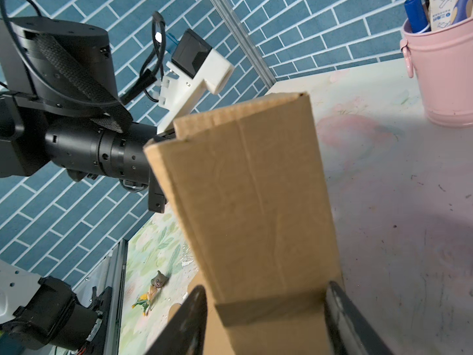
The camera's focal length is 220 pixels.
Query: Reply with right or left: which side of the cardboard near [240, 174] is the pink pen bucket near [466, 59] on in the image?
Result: right
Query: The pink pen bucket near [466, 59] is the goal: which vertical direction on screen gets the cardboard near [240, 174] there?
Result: up
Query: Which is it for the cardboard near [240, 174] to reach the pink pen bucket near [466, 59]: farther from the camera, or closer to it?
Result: farther
